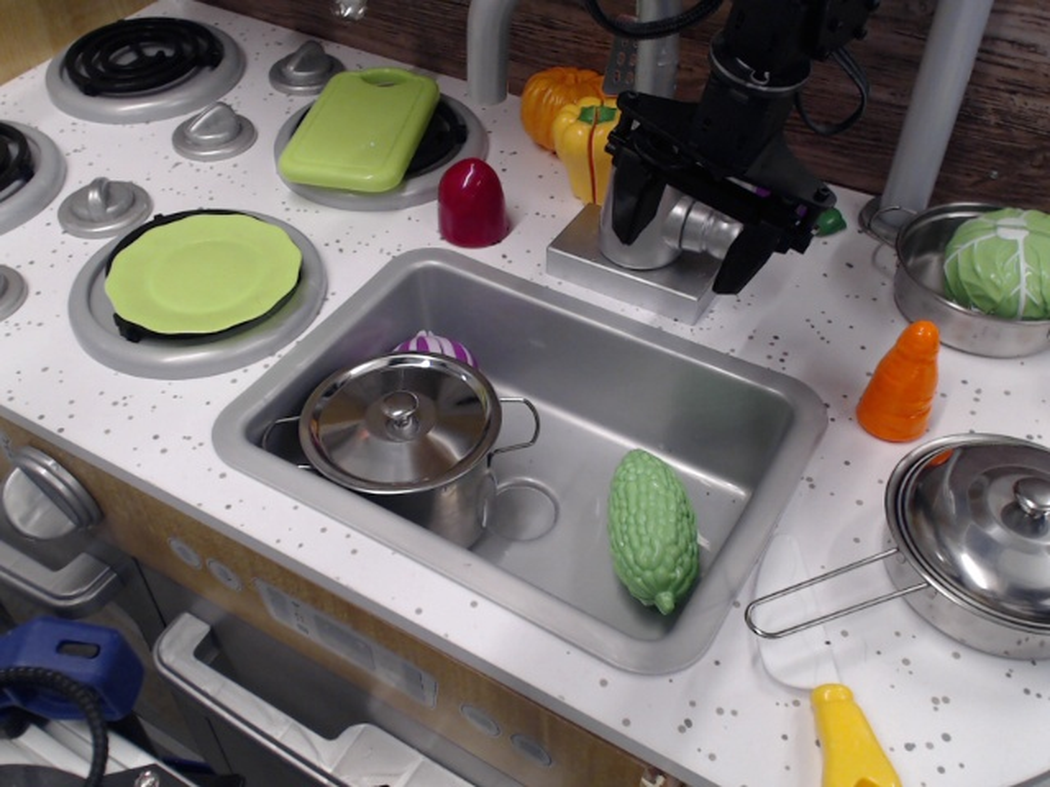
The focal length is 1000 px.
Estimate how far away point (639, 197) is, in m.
0.452
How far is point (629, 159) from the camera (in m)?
0.438
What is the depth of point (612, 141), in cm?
44.9
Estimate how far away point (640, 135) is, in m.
0.437
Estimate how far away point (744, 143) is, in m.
0.404
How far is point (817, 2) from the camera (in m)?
0.355
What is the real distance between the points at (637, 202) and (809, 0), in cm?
12.4
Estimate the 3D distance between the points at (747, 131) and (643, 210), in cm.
8.5
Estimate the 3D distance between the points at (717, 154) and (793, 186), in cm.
3.4
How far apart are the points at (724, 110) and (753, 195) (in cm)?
5.0
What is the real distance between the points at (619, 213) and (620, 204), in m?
0.006
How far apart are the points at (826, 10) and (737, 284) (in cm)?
13.6
